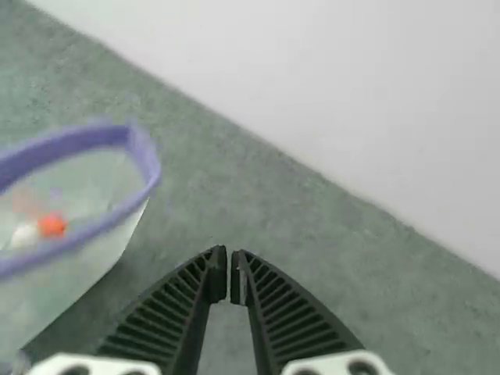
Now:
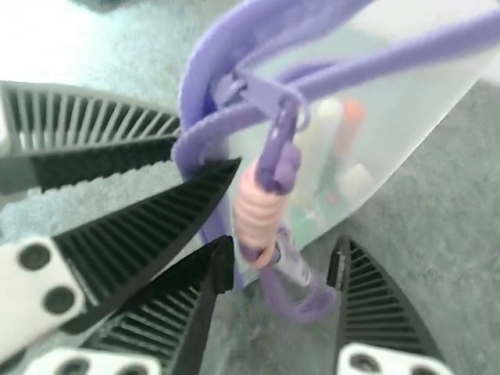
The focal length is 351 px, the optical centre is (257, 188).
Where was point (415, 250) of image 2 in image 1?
hidden
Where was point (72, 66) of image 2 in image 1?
out of view
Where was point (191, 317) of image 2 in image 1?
on the gripper
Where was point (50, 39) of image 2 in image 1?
out of view
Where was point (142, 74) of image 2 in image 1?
out of view
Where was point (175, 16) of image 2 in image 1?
out of view
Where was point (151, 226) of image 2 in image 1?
out of view
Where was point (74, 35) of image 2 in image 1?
out of view
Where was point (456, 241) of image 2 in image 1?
hidden
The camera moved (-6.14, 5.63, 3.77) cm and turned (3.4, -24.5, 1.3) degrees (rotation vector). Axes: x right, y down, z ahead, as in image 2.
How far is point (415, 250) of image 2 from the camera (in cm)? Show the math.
Match in image 1: hidden, so can't triangulate
Depth ≈ 28.2 cm
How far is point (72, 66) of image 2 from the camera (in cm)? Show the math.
Match in image 1: out of view, so can't triangulate
Depth ≈ 43.0 cm
